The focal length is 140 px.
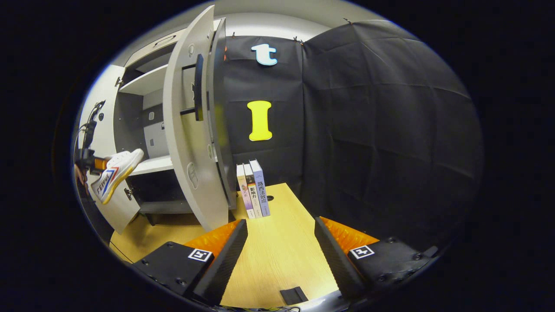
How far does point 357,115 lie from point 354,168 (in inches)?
12.73

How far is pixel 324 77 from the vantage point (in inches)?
27.11

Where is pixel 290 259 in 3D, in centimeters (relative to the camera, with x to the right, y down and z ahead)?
(4.2, 36.1, 32.5)

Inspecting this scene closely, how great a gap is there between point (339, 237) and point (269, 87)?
0.933 meters

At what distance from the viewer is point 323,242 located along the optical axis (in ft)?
0.330

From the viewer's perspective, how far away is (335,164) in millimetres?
795

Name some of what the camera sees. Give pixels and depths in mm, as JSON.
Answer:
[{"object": "dark handle", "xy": [198, 86], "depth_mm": 153}, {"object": "wooden table", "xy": [277, 251], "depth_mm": 364}]

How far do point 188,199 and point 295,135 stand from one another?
868mm

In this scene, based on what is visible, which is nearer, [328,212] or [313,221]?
[313,221]

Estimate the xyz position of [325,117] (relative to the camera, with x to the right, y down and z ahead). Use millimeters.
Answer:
(300, -298, 783)

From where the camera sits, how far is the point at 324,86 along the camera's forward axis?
0.717 meters

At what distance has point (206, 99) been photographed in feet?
1.083

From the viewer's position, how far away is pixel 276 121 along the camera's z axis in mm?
867

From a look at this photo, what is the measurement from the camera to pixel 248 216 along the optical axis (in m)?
0.540

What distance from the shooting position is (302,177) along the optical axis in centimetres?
108.7

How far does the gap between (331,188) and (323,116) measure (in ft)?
1.757

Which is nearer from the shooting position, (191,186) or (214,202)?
(191,186)

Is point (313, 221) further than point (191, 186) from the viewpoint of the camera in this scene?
Yes
